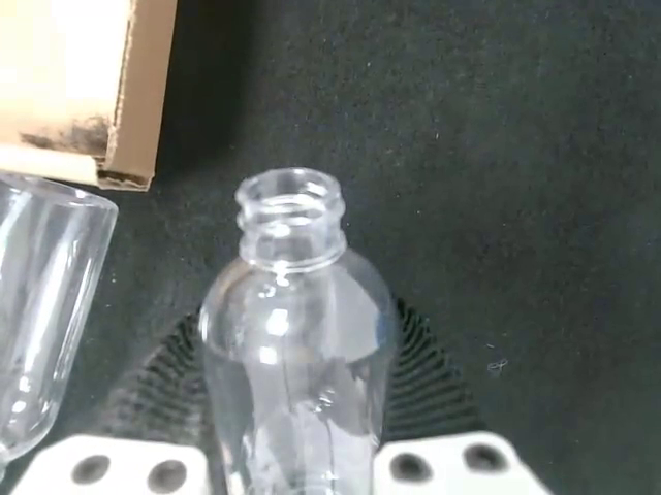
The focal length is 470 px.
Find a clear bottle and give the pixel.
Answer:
[294,341]

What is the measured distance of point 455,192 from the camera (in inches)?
7.26

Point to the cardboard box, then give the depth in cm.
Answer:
(125,93), 13.0 cm

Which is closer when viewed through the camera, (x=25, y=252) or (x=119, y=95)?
(x=119, y=95)

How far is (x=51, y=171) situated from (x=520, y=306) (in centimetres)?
17.0

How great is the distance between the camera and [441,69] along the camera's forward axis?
7.09 inches

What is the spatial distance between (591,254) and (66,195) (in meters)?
0.200

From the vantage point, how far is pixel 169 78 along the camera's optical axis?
0.172m

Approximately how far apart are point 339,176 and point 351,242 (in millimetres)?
26

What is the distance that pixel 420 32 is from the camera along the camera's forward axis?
178mm

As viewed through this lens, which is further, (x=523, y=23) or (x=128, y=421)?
(x=523, y=23)

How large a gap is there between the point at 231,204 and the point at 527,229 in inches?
4.61

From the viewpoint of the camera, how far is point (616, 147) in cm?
18.8

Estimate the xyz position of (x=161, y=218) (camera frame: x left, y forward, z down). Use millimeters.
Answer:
(61, 175, -9)

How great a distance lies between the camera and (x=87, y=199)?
166mm

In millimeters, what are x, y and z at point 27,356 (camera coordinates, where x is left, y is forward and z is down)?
(105, 167, 41)

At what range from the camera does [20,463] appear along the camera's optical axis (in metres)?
0.177

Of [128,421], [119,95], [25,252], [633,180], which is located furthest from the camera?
[633,180]

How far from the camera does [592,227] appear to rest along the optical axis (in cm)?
19.0
